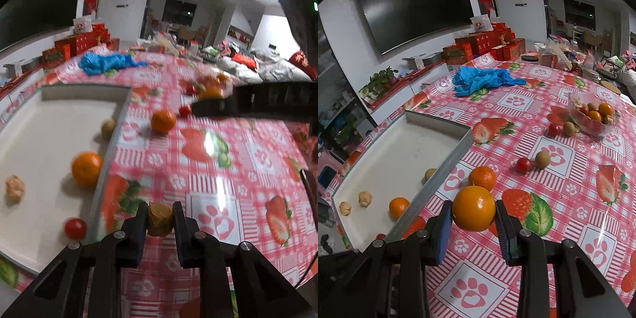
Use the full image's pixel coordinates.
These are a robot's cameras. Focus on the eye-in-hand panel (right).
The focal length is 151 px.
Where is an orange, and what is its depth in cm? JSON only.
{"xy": [473, 208], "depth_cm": 9.9}
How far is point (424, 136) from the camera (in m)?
0.306
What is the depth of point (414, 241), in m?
0.071
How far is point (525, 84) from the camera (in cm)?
37.5
